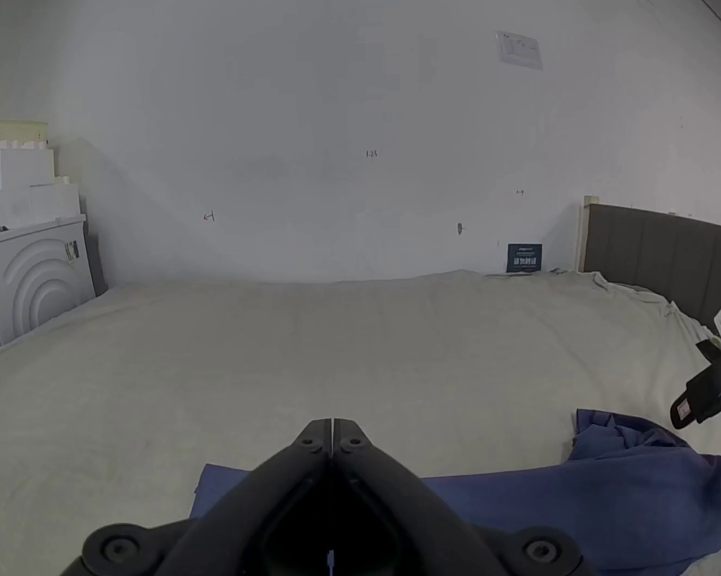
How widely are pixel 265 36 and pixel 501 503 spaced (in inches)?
57.58

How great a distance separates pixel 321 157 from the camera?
3.478ft

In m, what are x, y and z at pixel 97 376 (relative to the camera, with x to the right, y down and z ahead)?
(-0.506, 0.175, 0.434)

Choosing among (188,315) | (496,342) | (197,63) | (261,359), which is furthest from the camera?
(197,63)

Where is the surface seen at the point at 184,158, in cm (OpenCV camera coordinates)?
(-68.6, -52.0, 102.0)

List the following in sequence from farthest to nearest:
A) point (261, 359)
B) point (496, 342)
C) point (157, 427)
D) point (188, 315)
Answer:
point (188, 315) → point (496, 342) → point (261, 359) → point (157, 427)

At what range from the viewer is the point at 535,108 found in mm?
1026

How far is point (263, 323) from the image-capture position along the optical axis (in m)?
0.717

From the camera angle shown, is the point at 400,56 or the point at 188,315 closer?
the point at 188,315

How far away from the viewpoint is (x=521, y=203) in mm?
1139

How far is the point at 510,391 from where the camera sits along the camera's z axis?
1.466 feet

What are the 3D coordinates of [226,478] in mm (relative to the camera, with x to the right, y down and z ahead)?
(-141, 210, 274)

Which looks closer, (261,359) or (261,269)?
(261,359)

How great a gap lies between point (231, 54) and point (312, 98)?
1.304 feet

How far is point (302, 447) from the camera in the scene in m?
0.089

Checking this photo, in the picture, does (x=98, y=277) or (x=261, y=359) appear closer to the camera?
(x=261, y=359)

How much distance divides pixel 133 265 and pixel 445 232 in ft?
4.413

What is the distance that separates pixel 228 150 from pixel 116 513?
116.0 centimetres

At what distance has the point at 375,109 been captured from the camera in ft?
3.340

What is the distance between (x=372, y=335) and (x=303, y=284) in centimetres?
46.9

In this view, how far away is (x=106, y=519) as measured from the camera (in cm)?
18.9

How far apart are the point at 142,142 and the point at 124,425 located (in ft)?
3.886

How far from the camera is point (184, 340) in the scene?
609 mm
